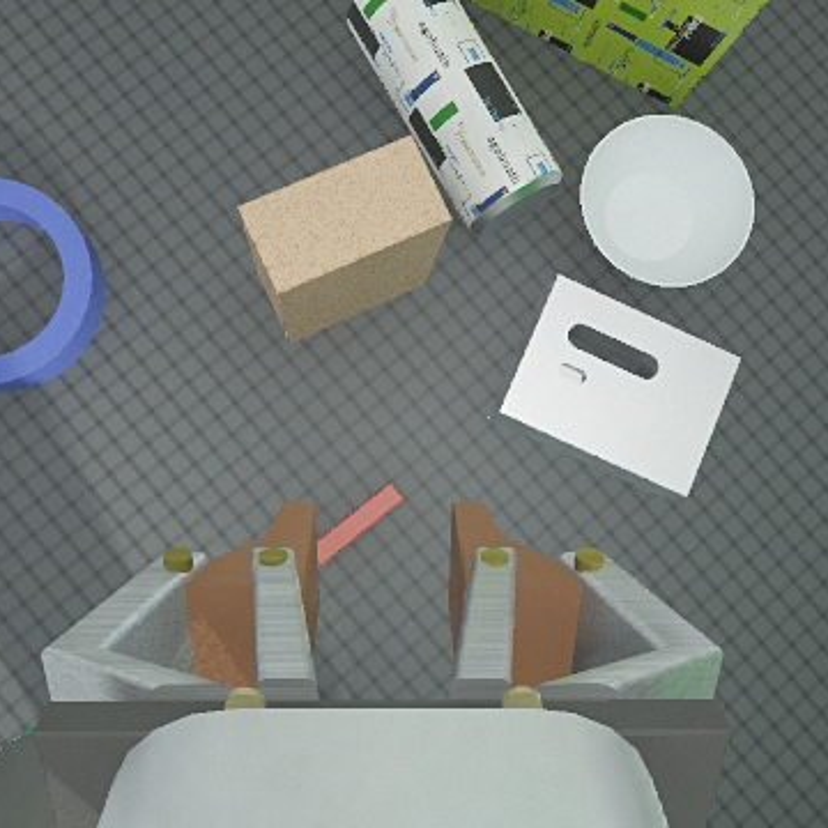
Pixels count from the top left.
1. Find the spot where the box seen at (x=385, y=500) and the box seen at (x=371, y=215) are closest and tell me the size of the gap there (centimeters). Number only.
8.6
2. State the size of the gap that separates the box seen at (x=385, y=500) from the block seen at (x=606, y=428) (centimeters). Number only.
6.2
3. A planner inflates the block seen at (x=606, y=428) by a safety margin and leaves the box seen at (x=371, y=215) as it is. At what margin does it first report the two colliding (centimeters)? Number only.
5.9
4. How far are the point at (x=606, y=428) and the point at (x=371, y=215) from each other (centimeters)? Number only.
16.0
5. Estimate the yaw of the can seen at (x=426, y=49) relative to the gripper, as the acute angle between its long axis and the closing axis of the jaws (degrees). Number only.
60
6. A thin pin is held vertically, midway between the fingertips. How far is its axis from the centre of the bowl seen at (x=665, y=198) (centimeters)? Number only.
22.7
